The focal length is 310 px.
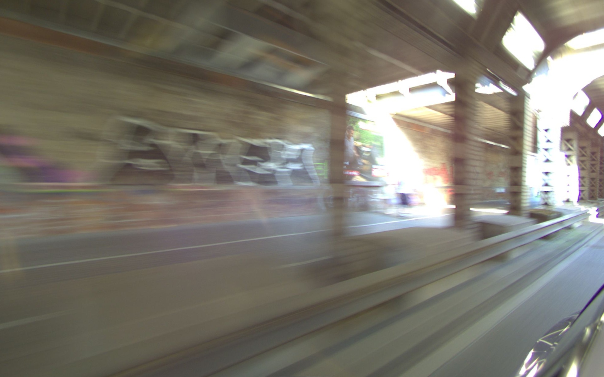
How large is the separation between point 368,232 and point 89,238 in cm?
631

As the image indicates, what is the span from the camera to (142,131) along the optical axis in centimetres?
770

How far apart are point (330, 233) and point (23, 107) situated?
275 inches

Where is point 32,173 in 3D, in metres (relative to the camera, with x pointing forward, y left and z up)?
(6.40, 5.43, 0.23)

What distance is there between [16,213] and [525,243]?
10.0 meters

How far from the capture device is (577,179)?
1180cm

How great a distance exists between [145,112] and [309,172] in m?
5.70

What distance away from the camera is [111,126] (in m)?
7.28

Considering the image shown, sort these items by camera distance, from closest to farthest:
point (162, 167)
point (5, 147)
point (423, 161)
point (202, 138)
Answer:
point (5, 147), point (162, 167), point (202, 138), point (423, 161)

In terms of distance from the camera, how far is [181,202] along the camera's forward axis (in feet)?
27.0

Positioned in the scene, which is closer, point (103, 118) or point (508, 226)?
point (508, 226)

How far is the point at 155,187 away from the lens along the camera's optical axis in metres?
7.84

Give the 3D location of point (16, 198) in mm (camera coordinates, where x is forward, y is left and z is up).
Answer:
(6125, 5519, -261)

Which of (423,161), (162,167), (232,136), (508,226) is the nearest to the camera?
(508,226)

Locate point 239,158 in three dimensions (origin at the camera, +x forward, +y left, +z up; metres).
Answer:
(9.49, 1.78, 0.76)

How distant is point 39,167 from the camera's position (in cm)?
646

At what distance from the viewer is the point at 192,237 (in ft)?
22.6

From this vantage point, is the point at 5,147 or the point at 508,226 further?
the point at 5,147

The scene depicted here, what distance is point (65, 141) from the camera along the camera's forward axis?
6.72 metres

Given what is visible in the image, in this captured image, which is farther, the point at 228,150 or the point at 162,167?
the point at 228,150

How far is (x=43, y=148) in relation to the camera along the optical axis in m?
6.49

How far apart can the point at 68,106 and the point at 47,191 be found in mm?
1806

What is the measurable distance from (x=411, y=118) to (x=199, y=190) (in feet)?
38.3
